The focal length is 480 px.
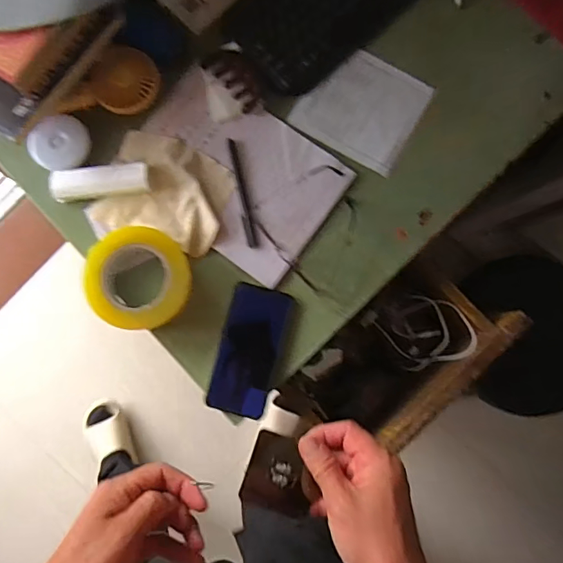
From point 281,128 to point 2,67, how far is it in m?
0.337

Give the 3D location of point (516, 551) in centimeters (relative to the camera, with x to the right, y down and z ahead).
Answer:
(56.6, 65.8, 125.1)

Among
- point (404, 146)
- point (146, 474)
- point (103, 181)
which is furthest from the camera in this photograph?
point (404, 146)

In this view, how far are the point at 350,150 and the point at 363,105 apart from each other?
6.6cm

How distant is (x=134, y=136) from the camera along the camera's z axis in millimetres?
608

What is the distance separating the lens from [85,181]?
1.893 ft

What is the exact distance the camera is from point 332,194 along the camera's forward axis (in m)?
0.627

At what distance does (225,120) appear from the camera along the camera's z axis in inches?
24.30

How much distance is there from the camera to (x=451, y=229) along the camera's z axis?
1.389 m

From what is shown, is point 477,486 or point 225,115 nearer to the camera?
point 225,115

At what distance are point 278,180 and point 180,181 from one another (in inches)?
5.05

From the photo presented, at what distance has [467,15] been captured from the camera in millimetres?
667

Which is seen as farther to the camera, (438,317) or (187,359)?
(438,317)

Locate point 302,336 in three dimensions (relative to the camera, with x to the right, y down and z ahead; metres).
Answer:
(0.023, 0.068, 0.611)

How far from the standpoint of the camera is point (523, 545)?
1.245 metres

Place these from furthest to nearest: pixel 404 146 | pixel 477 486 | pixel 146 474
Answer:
pixel 477 486 > pixel 404 146 > pixel 146 474

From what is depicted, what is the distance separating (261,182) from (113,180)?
19.0cm

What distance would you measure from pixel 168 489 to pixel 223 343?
0.225 metres

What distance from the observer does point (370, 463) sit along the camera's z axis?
404 millimetres

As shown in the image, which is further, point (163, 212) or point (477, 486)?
point (477, 486)

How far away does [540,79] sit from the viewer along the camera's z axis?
670 millimetres

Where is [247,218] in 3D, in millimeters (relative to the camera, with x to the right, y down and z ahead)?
(-46, -82, 608)

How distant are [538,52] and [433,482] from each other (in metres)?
1.059
